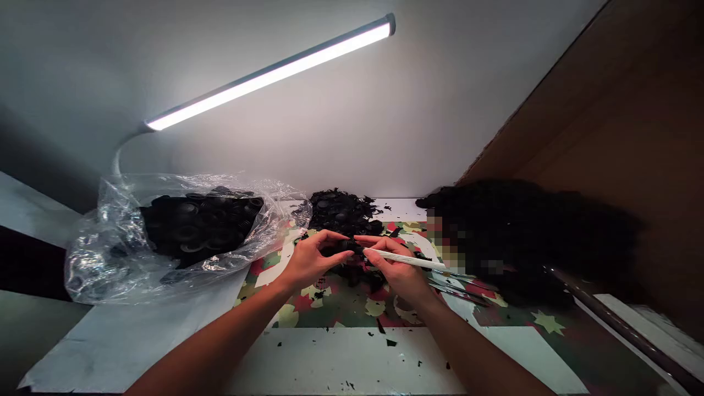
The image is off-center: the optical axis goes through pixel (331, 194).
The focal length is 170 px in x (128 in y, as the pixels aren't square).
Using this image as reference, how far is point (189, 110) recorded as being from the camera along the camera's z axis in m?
0.254

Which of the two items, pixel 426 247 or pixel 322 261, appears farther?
pixel 426 247

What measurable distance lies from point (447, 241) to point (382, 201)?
0.743ft

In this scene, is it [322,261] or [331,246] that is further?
[331,246]

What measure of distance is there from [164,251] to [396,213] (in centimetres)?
56.0

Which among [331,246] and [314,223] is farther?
[314,223]

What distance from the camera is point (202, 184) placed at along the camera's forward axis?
37.9cm

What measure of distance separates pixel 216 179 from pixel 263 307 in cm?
36.9

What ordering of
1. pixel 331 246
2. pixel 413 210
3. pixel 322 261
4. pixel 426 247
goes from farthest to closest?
1. pixel 413 210
2. pixel 426 247
3. pixel 331 246
4. pixel 322 261

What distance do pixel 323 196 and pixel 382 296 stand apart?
1.110 ft

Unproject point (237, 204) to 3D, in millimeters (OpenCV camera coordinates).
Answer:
(-225, 33, 412)

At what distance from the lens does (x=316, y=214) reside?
49.5 cm

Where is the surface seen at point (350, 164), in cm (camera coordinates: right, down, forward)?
(6.8, -14.0, 60.3)

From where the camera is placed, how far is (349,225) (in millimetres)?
452

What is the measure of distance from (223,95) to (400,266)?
0.411 metres

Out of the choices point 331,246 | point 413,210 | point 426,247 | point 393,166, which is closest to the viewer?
point 331,246

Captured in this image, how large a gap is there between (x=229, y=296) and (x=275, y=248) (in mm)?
135

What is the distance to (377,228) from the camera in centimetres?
44.5

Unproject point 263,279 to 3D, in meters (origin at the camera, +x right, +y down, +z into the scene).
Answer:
(-0.138, 0.230, 0.352)

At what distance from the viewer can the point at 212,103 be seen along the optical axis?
249 millimetres

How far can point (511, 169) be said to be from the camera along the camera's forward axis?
45.8cm

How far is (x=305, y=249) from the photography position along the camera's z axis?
27.5cm

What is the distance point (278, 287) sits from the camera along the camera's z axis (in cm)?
24.9
